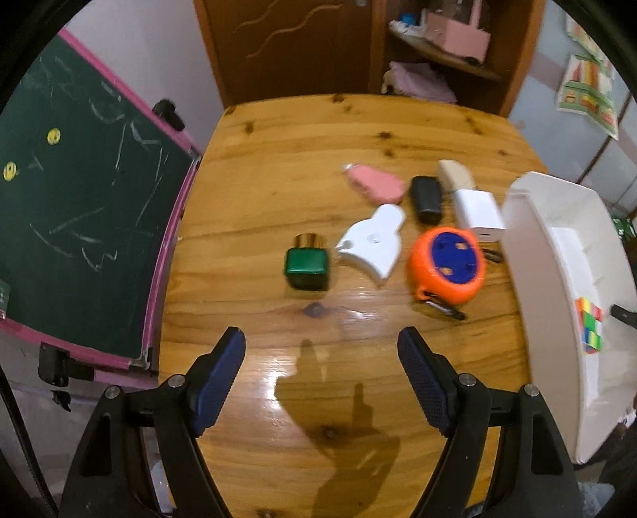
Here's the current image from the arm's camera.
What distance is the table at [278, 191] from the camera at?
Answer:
0.28 m
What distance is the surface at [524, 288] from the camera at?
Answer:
0.19 m
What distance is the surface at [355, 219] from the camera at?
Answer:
0.26 m
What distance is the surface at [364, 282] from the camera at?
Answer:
0.23 m
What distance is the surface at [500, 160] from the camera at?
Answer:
0.31 m
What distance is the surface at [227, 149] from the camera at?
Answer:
0.33 m
